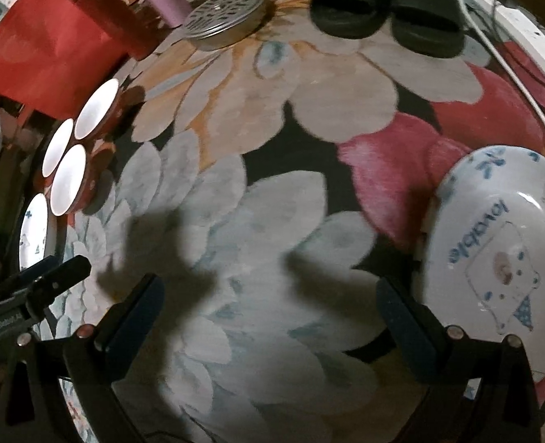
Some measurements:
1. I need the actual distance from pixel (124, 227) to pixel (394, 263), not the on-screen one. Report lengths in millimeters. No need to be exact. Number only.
290
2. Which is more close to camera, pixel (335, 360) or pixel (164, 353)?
pixel (335, 360)
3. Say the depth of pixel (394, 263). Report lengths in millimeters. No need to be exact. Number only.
175
